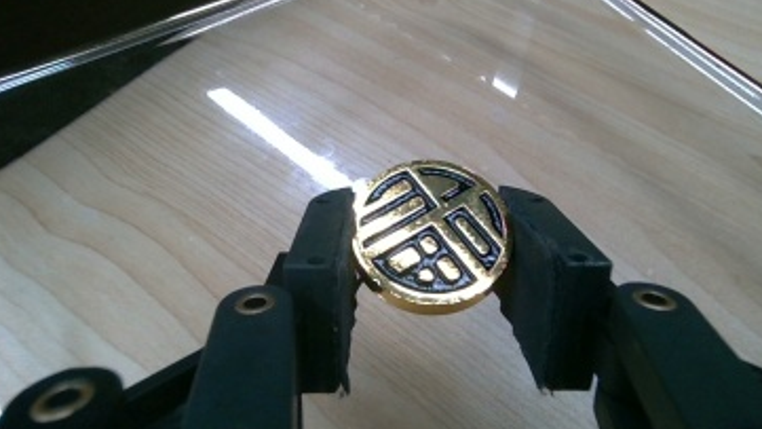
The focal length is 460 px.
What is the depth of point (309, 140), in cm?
18.9
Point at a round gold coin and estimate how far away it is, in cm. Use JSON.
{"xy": [431, 233], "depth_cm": 8.5}
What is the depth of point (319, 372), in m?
0.072
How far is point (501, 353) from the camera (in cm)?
14.3
